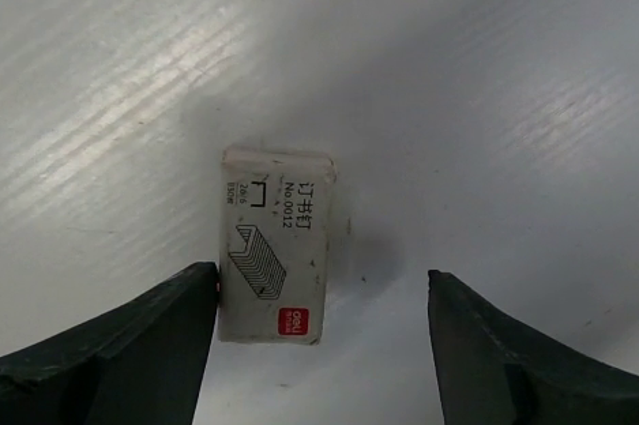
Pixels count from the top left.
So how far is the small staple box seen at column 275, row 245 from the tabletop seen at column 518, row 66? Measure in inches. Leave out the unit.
3.3
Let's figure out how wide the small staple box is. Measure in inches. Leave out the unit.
1.1
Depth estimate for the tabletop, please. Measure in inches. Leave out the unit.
5.9
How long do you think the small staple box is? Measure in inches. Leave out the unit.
2.1
